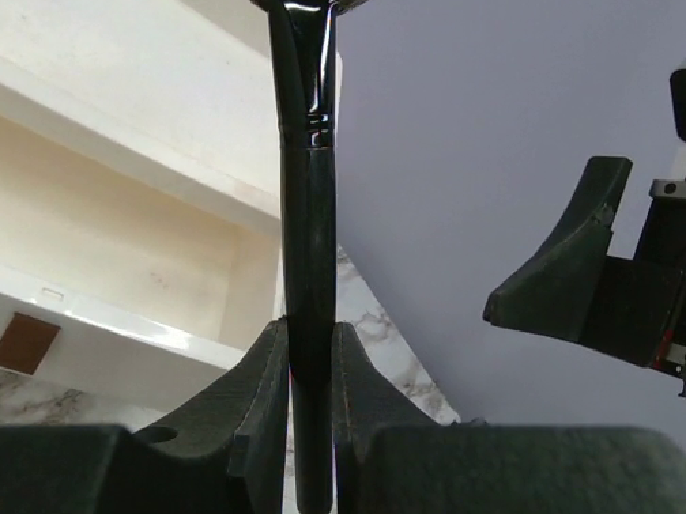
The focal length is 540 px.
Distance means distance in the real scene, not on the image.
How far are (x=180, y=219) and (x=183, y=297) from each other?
6.4 cm

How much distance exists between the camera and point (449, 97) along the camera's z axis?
678 millimetres

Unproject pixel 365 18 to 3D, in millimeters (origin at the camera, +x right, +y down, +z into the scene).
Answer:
(30, -316, 709)

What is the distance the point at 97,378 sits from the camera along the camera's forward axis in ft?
0.923

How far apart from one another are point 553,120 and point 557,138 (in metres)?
0.021

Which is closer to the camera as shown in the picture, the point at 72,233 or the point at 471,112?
the point at 72,233

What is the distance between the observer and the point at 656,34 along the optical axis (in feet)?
1.775

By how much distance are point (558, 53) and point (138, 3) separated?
45.0 cm

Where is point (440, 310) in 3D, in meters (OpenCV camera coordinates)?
(0.140, 0.077, 0.767)

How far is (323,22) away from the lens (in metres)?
0.127

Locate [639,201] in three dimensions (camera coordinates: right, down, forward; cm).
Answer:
(32.6, -6.1, 58.9)

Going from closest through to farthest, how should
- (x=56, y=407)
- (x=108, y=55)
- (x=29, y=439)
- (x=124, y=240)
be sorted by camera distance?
(x=29, y=439)
(x=108, y=55)
(x=124, y=240)
(x=56, y=407)

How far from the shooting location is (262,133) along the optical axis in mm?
382

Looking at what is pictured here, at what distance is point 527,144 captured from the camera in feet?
2.109

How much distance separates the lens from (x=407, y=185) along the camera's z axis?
74.3 centimetres

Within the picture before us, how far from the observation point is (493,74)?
641 millimetres

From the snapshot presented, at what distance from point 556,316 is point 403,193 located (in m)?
0.505

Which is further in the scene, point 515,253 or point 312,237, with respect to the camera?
point 515,253

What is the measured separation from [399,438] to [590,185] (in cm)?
28.0

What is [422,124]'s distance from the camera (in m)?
0.706

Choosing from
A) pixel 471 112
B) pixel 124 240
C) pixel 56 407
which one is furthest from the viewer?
pixel 471 112

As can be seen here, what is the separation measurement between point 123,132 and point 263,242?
122 mm

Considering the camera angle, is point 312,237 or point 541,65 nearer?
point 312,237
